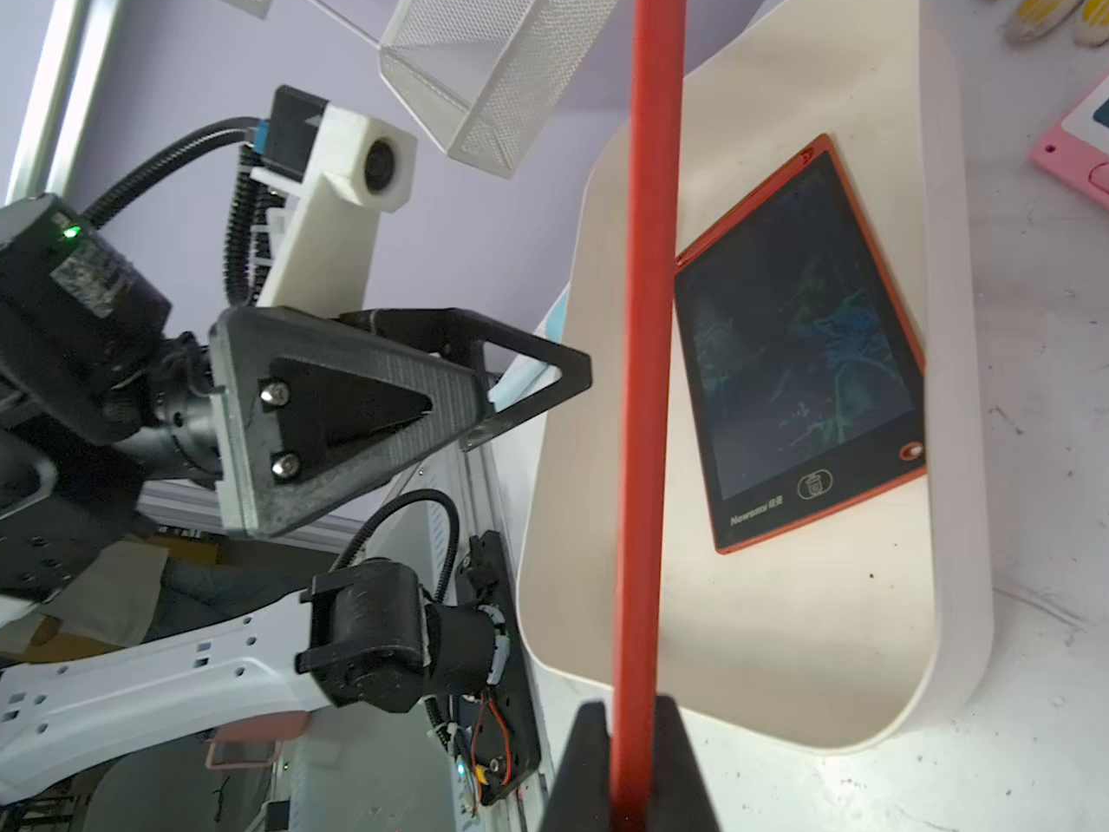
To slide the tablet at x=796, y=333 away from the centre of the photo, which side of it should you push on, left or right?
Answer:
left
If the tablet were shoved to the left across the picture, would it head toward the middle or the edge?
Answer:
the middle
